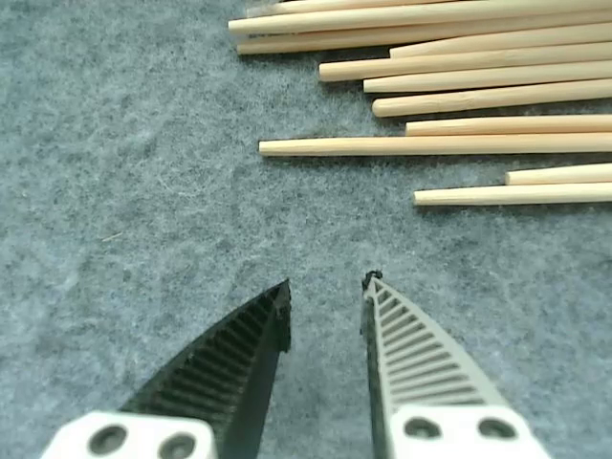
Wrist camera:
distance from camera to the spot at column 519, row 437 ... 0.076 meters
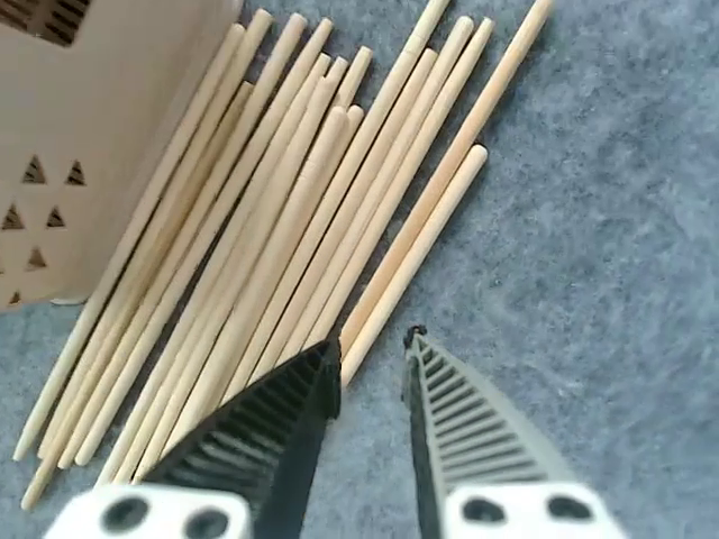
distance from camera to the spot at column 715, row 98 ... 0.144 meters
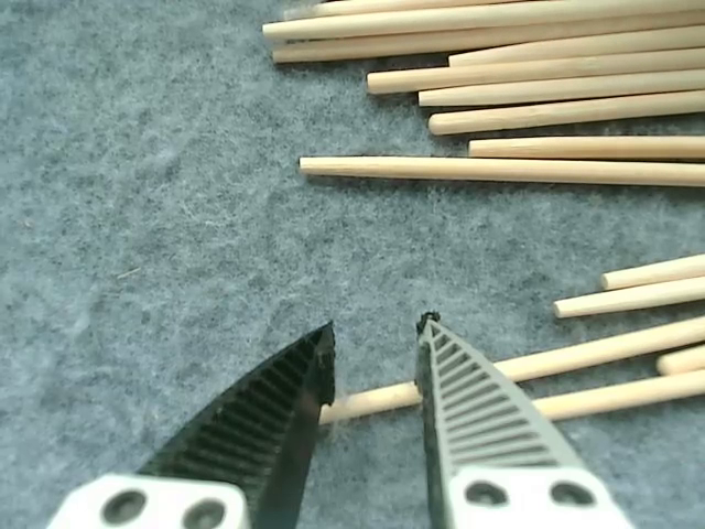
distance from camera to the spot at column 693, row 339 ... 0.125 meters
